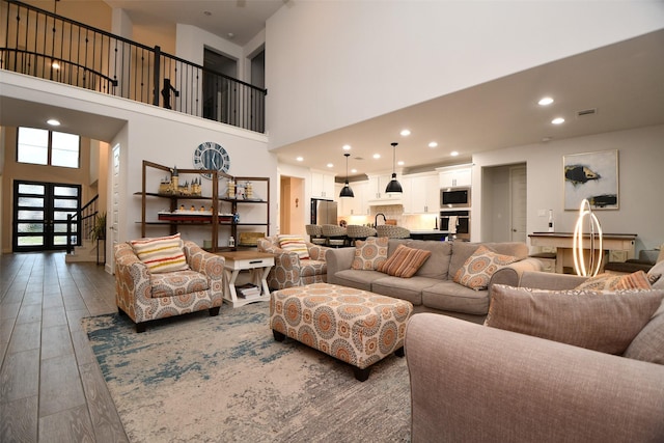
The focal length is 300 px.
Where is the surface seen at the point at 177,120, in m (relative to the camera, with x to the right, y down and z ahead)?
(-2.67, -1.75, 5.25)

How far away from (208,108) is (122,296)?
6278 mm

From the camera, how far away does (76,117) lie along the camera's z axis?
4.59 m

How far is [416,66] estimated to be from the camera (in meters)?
3.86

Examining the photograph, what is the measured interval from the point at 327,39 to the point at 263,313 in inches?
179

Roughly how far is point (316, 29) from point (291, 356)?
5.38m

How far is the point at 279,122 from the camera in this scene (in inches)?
241

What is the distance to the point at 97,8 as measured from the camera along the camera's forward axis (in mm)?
6727

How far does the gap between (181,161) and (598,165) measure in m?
6.92

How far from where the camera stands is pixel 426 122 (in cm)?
458

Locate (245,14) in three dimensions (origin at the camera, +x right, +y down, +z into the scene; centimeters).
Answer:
(-183, -438, 639)

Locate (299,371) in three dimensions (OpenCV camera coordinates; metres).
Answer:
(-0.21, 0.99, 1.99)

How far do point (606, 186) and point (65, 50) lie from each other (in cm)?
1209

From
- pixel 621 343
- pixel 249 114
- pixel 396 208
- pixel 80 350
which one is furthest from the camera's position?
pixel 396 208

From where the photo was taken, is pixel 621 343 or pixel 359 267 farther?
pixel 359 267

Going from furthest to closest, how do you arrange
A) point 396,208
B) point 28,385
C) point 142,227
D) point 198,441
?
point 396,208, point 142,227, point 28,385, point 198,441

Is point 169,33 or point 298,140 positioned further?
point 169,33

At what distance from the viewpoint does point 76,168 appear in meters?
10.0

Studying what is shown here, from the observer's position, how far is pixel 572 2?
9.00 feet

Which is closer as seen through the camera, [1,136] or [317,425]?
[317,425]

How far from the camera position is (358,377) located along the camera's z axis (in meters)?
1.88

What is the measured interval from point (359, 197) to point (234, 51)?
5.05 m

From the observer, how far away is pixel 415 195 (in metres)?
7.80
